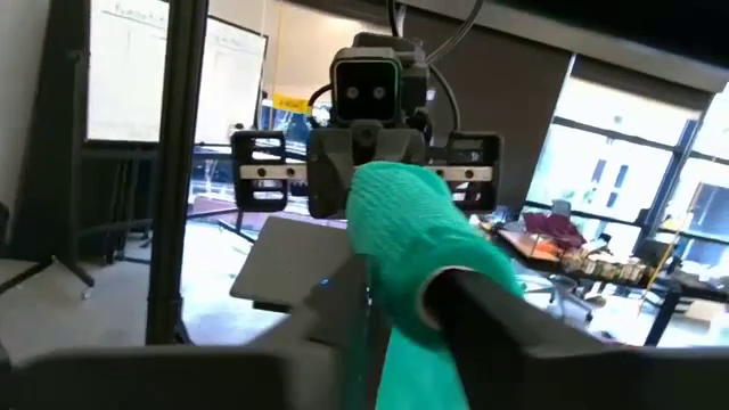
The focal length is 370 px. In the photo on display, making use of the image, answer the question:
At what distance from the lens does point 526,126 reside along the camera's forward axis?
3360 mm

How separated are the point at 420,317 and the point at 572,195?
3963mm

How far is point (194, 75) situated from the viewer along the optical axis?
47.4cm

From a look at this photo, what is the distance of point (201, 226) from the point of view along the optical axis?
3.44 metres

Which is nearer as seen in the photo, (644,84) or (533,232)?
(533,232)

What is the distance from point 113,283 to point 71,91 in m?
1.19

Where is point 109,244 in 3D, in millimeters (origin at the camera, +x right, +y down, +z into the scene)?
(-1801, 263, 2501)

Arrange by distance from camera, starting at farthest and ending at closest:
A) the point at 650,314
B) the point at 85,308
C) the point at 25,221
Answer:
1. the point at 650,314
2. the point at 25,221
3. the point at 85,308

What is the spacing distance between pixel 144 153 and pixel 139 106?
0.31 metres

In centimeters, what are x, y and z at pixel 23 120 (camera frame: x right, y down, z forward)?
(-219.7, -54.3, 229.0)

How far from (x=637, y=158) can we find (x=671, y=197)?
19.43 inches

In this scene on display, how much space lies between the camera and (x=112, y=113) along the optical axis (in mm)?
2251

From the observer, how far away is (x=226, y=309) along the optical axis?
2.35 meters

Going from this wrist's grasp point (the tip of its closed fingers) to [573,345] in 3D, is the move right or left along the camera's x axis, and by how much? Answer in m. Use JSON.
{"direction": "right", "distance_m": 0.021}

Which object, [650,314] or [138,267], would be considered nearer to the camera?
[138,267]

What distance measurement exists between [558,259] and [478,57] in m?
1.93

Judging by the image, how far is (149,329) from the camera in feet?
1.82

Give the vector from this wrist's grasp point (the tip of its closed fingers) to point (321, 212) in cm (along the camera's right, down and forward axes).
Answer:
(-4.2, -1.5, 12.2)

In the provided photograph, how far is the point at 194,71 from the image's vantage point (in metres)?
0.47

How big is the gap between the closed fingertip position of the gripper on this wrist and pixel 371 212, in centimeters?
2.1

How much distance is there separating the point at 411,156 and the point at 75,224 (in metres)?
2.77

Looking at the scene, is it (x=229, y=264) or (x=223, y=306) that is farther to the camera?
(x=229, y=264)

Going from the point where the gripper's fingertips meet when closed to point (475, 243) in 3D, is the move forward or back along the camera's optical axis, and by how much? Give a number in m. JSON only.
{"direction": "back", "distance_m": 0.018}

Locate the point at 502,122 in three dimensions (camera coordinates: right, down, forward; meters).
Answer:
(1.203, -0.765, 3.345)

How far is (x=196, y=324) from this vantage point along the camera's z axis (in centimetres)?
215.9

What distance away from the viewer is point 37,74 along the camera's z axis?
90.74 inches

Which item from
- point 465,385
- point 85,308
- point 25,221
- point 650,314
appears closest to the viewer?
point 465,385
